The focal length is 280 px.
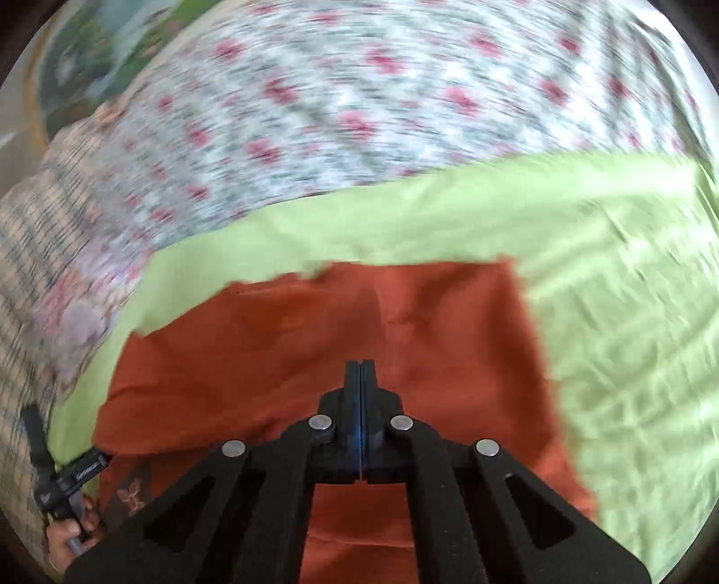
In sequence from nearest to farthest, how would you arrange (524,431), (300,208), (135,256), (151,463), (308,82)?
(524,431) < (151,463) < (308,82) < (300,208) < (135,256)

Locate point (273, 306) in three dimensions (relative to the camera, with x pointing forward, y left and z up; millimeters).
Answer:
(274, 86, -8)

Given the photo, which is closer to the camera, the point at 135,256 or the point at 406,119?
the point at 406,119

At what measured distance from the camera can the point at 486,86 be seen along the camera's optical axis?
0.810 ft

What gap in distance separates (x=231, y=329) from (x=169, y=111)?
0.372 metres

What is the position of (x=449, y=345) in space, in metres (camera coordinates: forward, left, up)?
(0.188, -0.064, -0.033)

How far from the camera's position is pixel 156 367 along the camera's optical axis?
0.882ft

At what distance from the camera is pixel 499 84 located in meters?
0.240

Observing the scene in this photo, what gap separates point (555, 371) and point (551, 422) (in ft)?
0.141

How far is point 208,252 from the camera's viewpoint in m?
0.425

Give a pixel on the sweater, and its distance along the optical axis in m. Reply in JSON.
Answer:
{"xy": [269, 359], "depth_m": 0.248}

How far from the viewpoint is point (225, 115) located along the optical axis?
0.300 m

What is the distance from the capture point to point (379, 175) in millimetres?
354

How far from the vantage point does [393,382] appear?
0.191m

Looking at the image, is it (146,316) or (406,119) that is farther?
(146,316)

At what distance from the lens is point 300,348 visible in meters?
0.246

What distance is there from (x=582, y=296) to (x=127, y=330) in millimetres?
623

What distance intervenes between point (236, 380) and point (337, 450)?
0.685ft
